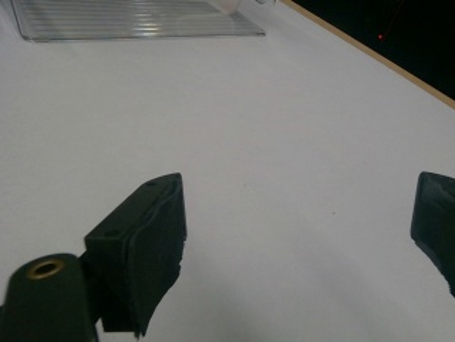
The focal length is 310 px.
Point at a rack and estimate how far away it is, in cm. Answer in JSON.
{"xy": [128, 17], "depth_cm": 31.2}
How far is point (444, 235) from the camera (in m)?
0.081
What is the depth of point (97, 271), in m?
0.062
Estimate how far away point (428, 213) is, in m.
0.087
